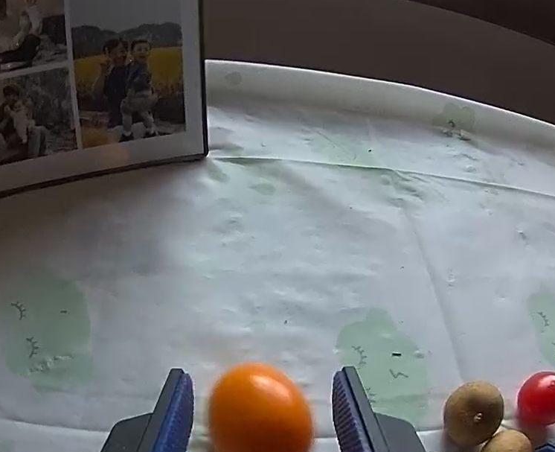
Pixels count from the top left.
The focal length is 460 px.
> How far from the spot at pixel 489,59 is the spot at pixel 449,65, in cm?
7.4 centimeters
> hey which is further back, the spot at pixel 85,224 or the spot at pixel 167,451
the spot at pixel 85,224
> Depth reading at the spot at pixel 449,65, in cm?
66.2 centimeters
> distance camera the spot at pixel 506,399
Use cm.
18.8 centimeters
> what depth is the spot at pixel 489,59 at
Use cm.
65.7 centimeters
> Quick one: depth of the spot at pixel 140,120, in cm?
26.7 centimeters
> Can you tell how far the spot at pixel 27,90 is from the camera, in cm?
22.7 centimeters
